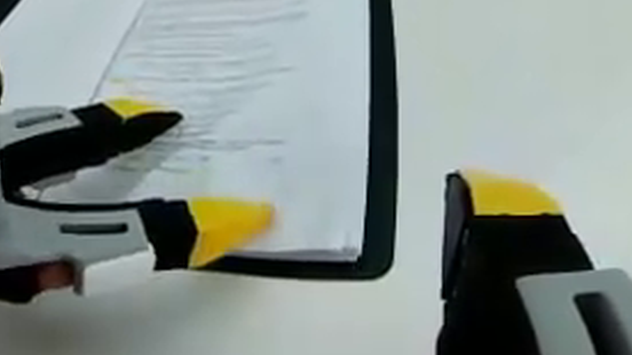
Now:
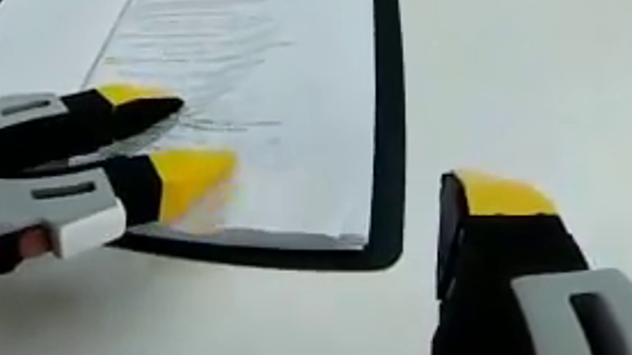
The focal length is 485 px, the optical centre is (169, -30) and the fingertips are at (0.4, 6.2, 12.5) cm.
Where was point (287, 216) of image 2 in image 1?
[287, 230]
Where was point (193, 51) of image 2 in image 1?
[196, 71]
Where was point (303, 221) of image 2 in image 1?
[302, 234]
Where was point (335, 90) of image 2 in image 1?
[332, 112]
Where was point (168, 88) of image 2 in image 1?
[171, 103]
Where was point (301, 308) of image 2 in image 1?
[300, 317]
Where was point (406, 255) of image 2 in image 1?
[397, 266]
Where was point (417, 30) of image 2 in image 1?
[411, 56]
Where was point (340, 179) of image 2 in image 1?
[336, 195]
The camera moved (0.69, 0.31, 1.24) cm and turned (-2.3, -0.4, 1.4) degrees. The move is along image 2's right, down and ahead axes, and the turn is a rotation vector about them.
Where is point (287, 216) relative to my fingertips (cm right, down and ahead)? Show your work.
Match in image 1: (287, 230)
Lens distortion: too large to triangulate
Depth ≈ 18.5 cm
Right of the camera ≈ 5.1 cm
Down from the camera ≈ 10.6 cm
Offset = (right, down, depth) - fingertips = (5.1, 10.6, 18.5) - (0.4, 6.2, 12.5) = (4.7, 4.4, 6.0) cm
Between the fingers? no
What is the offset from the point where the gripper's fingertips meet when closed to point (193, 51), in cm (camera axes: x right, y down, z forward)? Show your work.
Match in image 1: (196, 71)
Lens distortion: small
With the camera's turn undone = (196, 71) rotated by (2.3, 0.4, -1.4) degrees = (201, 50)
Shift in x = 201 - 193 = 8 px, too small to triangulate
Depth ≈ 30.0 cm
Right of the camera = (x - centre x) × depth / focal length = (193 - 169) × 30.0 / 485 = 1.5 cm
Down from the camera = (y - centre y) × depth / focal length = (51 - (-30)) × 30.0 / 485 = 5.0 cm
Offset = (right, down, depth) - fingertips = (1.5, 5.0, 30.0) - (0.4, 6.2, 12.5) = (1.1, -1.2, 17.5) cm
Between the fingers? no
